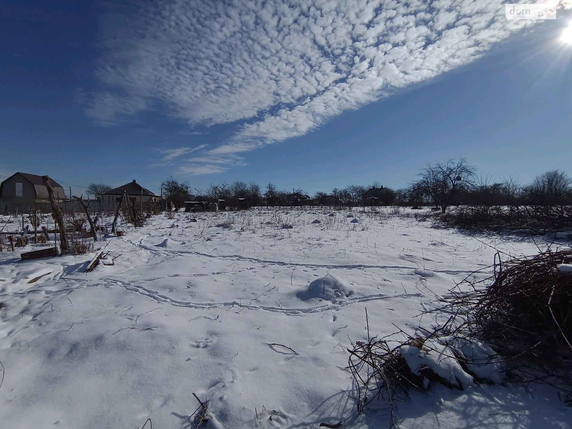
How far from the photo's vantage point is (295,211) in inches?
744

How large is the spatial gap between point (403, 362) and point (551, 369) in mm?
989

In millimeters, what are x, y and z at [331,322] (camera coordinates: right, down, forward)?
(471, 1126, 2529)

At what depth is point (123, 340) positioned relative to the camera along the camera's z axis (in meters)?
2.21

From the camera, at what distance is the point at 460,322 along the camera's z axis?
238cm

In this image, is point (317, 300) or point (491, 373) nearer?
point (491, 373)

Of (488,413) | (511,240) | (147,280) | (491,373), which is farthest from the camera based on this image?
(511,240)

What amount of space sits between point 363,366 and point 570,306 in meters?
1.54

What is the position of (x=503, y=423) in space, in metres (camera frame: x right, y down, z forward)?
(1.24, 1.19, 1.38)

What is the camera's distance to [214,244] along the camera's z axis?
21.4 feet

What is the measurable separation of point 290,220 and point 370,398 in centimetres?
1072

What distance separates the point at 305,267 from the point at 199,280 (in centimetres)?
184

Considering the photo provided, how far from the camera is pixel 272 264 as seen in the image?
15.3ft

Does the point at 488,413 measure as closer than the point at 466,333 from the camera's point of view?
Yes

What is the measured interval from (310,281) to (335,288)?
2.06 feet

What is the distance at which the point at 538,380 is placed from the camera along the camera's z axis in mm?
1653

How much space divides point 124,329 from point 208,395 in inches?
51.4

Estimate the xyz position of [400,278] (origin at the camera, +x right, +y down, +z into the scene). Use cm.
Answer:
(173, 97, 368)

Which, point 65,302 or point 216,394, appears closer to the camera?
point 216,394

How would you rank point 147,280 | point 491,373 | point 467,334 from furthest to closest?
point 147,280 > point 467,334 > point 491,373

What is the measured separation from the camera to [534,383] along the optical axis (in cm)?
163

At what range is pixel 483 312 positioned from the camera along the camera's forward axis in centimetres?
211

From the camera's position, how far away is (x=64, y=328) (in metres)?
2.45
